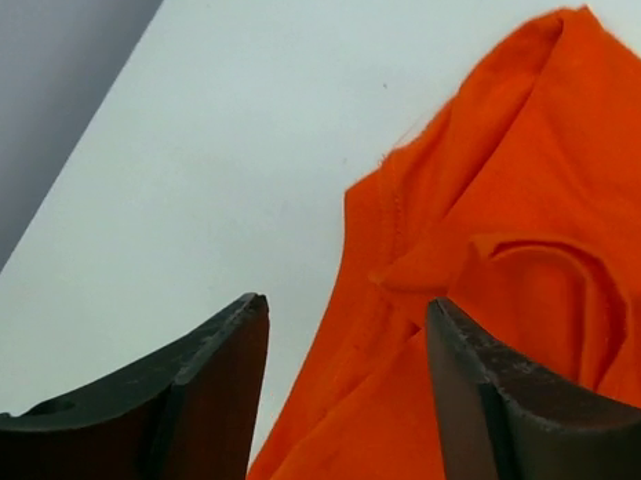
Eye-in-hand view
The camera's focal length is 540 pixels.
Query: Determine the left-right offset of the orange cloth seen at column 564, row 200 from the fingertips. Measure in m. Digits only. Positive means left.
Result: -0.090
Query: how far is the orange cloth in front of gripper along the direction its pointing
Measure in m. Digits only.
Result: 0.076
